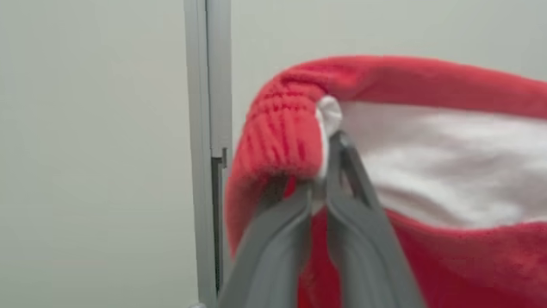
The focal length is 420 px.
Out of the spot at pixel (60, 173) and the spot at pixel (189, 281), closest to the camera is the spot at pixel (60, 173).
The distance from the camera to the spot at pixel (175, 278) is 734 mm.
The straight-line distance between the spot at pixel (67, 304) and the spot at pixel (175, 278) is 157 mm.
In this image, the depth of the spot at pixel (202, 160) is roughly 699 mm.
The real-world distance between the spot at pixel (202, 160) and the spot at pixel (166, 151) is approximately 59 mm.
